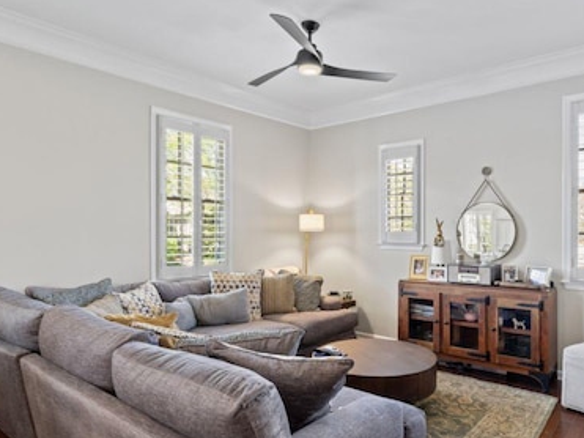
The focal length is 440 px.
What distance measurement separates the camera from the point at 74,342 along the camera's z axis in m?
2.14

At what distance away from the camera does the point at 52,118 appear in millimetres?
4008

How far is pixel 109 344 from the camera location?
195cm

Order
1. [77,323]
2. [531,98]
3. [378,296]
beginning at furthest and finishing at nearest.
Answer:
[378,296], [531,98], [77,323]

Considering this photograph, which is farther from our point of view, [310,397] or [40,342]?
[40,342]

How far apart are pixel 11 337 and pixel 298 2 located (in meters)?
2.81

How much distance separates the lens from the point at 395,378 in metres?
2.71

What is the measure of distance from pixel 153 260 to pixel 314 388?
331 centimetres

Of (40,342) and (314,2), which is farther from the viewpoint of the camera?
(314,2)

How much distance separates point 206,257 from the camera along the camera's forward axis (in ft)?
16.3

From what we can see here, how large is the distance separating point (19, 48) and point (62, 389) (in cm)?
298

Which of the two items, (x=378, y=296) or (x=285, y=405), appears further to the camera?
(x=378, y=296)

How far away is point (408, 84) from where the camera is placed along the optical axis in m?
4.77

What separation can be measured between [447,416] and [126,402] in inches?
89.9

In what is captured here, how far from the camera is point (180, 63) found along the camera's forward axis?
15.0ft

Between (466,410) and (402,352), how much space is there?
65 centimetres

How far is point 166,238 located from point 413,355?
9.00 feet

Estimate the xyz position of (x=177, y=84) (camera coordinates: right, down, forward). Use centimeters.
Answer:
(-111, -133, 476)

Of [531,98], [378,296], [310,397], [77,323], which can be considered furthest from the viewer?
[378,296]

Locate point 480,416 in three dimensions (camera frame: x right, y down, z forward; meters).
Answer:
(1.39, 1.46, 2.94)

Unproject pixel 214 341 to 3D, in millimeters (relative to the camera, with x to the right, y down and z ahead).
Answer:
(-316, 530, 1911)

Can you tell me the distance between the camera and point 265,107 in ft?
18.1

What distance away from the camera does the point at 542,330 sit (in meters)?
3.45
